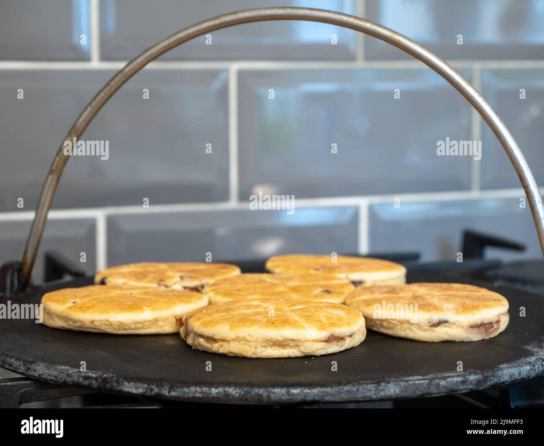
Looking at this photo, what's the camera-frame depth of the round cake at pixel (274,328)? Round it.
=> 41 centimetres.
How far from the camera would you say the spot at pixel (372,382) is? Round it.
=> 39 centimetres.
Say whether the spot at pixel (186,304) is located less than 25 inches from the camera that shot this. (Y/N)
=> Y.
